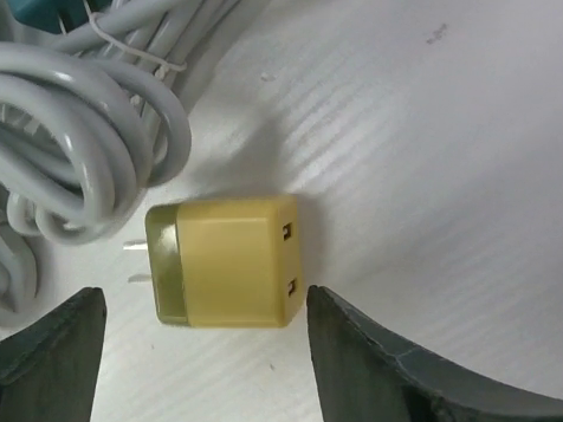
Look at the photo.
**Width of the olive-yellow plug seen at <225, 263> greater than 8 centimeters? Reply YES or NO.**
NO

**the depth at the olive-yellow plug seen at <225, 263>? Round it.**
15 centimeters

